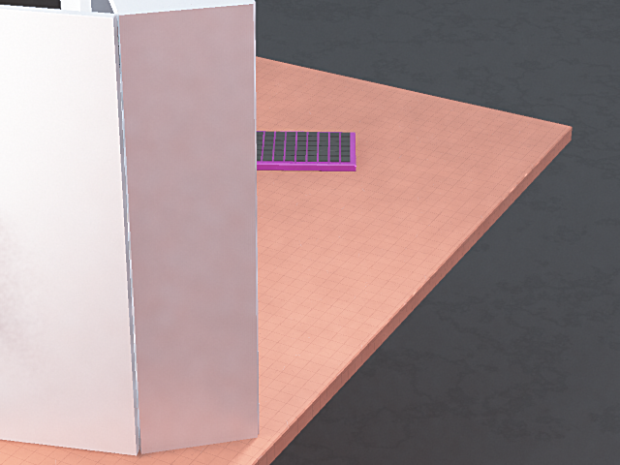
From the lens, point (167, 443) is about 2.14 meters away.
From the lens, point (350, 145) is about 2.89 meters away.
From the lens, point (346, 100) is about 3.09 meters away.
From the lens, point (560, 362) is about 3.50 meters away.
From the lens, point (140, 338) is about 2.05 meters away.
